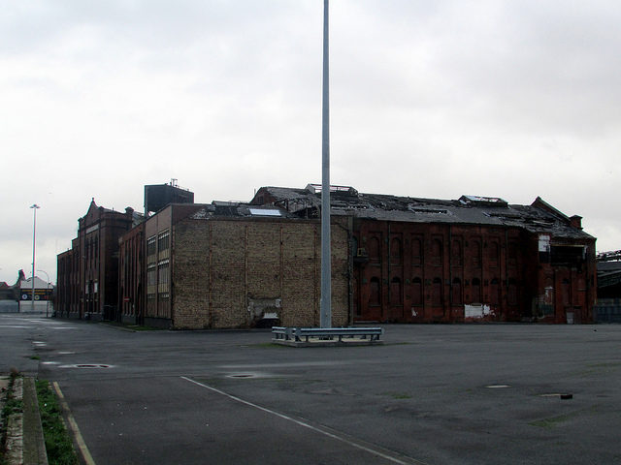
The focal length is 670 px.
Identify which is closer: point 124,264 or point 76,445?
point 76,445

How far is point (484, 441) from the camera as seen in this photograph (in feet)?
28.2

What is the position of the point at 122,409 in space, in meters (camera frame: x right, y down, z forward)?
(-3.16, 2.98, 11.27)

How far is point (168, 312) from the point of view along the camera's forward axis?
156ft

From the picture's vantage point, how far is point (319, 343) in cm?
2728

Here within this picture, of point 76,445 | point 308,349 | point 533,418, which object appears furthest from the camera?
point 308,349

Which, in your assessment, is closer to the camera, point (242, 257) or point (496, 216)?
point (242, 257)

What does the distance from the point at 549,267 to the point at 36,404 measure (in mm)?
67431

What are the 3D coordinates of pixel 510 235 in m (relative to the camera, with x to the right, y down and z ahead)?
(21.67, 0.37, 72.44)

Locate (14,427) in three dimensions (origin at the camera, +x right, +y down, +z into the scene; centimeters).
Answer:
(-387, 255, 875)

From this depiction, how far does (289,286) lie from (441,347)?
76.8 feet

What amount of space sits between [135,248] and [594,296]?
49.9 metres

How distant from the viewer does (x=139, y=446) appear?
8367 mm

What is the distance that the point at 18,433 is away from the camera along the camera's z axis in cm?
837

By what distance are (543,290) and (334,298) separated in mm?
30613

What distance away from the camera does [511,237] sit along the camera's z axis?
238ft

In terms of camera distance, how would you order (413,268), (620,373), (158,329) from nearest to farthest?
(620,373) → (158,329) → (413,268)

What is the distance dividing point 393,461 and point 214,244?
134 feet

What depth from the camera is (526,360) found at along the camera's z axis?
19938 millimetres

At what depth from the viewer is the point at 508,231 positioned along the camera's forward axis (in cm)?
7231

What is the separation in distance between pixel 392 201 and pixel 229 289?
30.8 metres

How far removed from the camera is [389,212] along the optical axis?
69.3 m

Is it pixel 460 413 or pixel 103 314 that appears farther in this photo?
pixel 103 314
